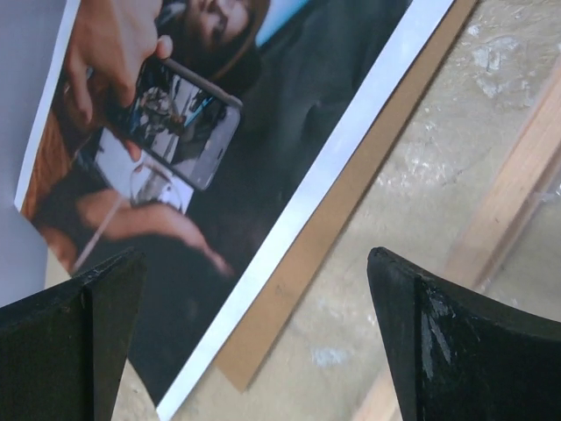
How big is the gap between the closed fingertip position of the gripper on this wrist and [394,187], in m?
0.087

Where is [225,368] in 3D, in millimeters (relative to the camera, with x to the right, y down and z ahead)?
(-39, 113, 266)

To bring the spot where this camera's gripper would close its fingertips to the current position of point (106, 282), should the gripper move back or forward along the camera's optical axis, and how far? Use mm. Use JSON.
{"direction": "back", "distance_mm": 42}

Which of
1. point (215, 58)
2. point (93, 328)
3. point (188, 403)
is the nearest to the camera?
point (93, 328)

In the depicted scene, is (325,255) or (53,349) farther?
(325,255)

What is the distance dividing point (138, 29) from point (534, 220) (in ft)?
0.933

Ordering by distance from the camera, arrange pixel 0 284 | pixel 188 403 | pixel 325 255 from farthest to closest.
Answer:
pixel 0 284, pixel 188 403, pixel 325 255

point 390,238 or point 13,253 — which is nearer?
point 390,238

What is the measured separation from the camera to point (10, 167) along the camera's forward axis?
0.389 meters

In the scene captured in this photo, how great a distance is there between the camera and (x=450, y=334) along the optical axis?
3.47 inches

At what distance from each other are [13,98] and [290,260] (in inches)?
13.34

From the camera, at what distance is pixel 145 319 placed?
31.0cm

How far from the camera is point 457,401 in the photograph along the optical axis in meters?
0.085

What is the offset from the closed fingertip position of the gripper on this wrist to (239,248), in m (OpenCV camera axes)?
(-0.017, 0.007, 0.100)

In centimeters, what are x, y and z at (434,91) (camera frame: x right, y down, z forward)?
(7.2, -5.5, 18.2)

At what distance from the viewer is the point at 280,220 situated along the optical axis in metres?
0.230

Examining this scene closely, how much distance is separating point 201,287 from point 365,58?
0.599 ft

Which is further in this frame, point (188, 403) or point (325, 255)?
point (188, 403)

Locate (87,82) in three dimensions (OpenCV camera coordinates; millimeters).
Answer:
(-169, -112, 324)

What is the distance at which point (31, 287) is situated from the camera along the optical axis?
45.3cm

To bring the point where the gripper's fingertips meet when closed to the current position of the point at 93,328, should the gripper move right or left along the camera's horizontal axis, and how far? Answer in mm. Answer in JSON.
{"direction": "left", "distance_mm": 41}

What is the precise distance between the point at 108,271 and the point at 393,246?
0.140m

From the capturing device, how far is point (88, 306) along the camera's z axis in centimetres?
9.6

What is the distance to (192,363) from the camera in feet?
0.929

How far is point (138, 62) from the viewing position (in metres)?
0.288

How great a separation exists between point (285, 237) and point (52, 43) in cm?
33.6

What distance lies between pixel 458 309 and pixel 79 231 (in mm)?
353
